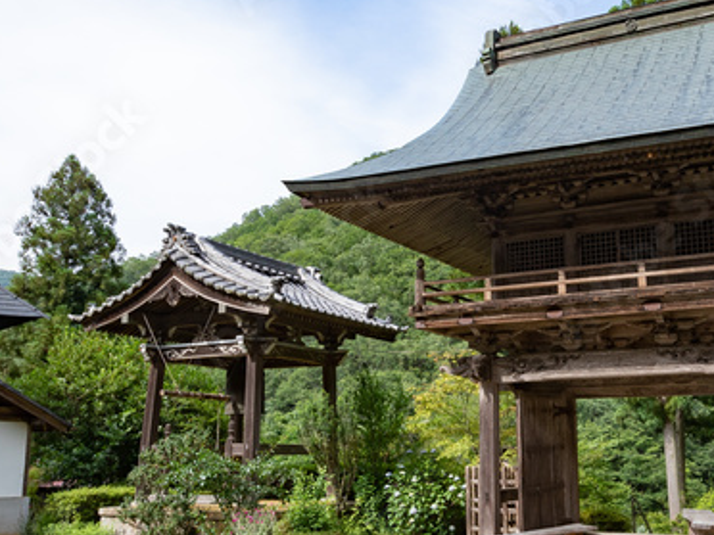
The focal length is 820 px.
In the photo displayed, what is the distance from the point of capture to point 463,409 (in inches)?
808

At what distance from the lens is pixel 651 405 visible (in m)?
23.0

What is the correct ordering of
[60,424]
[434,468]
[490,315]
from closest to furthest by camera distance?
[490,315] < [434,468] < [60,424]

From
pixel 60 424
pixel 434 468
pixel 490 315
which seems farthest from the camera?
pixel 60 424

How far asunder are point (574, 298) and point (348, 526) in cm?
499

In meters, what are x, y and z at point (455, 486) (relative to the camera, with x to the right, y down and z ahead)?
(1.79, 3.86, 14.11)

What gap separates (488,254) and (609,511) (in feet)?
20.9

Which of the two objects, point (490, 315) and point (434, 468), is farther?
point (434, 468)

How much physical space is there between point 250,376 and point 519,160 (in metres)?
5.82

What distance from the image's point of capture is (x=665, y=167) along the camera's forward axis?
10.5 meters

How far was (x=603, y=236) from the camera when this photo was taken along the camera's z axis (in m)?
11.8

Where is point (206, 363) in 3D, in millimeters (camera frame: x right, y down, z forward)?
(-2531, 1709, 14645)

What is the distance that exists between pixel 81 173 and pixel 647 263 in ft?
74.8

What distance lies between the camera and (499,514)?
11994mm

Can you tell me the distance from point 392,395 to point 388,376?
5.19 m

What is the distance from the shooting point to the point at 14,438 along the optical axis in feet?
55.7

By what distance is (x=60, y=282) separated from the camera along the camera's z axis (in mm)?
27848

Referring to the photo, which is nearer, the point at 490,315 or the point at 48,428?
the point at 490,315

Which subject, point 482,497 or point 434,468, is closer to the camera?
point 482,497

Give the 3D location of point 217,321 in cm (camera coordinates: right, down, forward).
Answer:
(-239, 100, 1503)

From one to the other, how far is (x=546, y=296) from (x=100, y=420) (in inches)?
542

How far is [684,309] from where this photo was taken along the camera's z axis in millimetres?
9793

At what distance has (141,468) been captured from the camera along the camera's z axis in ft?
43.4
